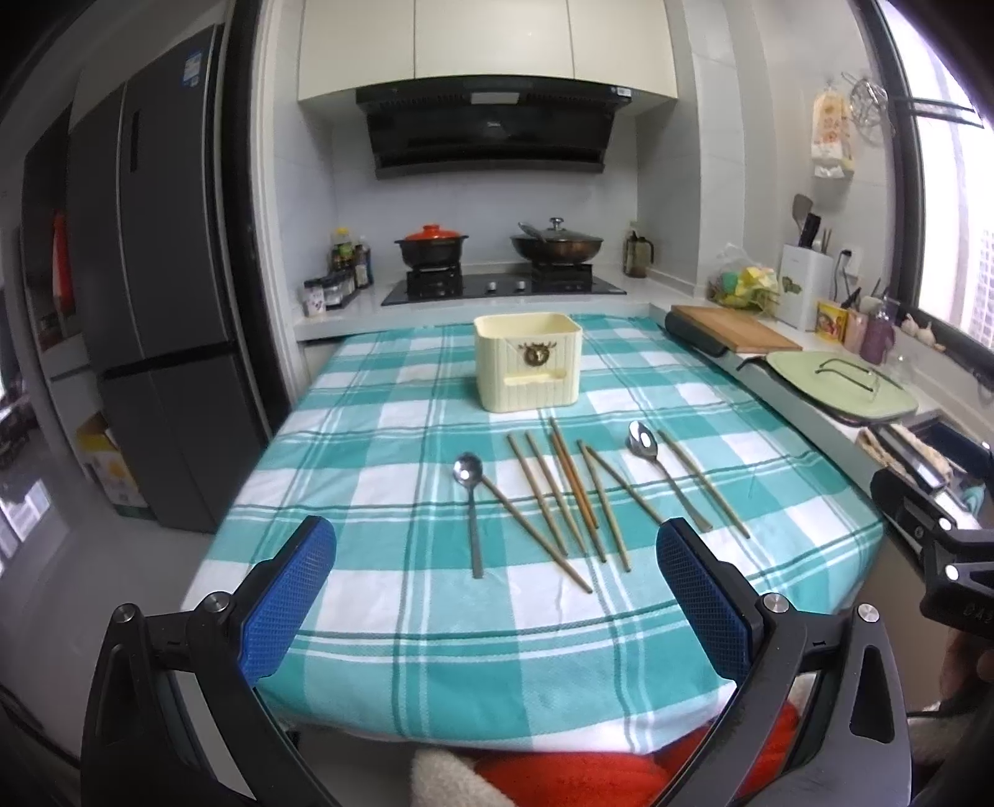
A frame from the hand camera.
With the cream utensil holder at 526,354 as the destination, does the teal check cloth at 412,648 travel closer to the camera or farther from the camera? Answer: farther
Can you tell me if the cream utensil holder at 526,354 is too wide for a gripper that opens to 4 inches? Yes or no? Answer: yes
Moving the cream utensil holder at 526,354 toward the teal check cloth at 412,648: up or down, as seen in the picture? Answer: down
